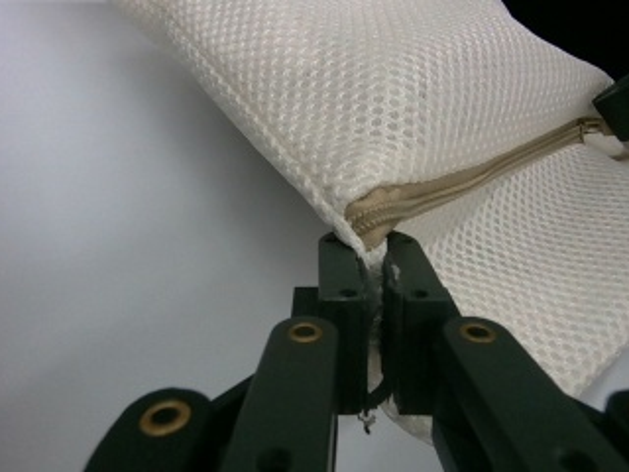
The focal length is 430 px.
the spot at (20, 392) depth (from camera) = 5 inches
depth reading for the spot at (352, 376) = 3 inches
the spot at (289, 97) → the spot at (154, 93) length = 6 inches
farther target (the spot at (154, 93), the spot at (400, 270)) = The spot at (154, 93)
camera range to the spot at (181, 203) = 8 inches
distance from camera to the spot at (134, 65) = 10 inches
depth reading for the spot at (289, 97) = 5 inches
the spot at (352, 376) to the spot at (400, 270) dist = 1 inch
